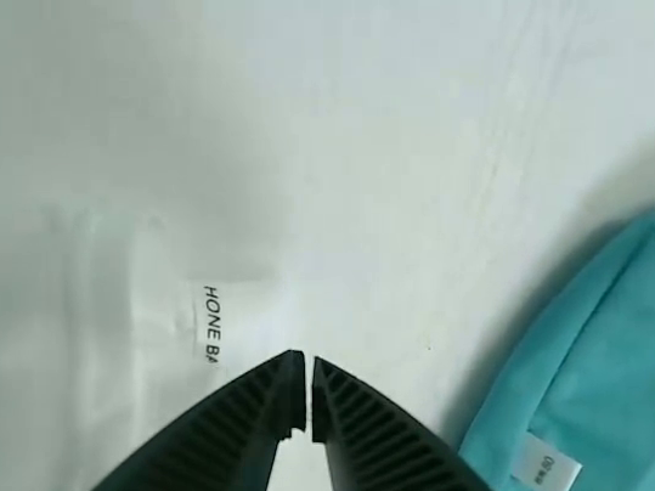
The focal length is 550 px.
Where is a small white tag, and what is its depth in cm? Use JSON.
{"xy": [546, 467], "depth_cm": 14.9}
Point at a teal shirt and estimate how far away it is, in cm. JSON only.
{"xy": [616, 402], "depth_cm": 14.6}
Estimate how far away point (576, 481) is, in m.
0.149
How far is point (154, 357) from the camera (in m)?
0.162
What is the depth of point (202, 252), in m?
0.154
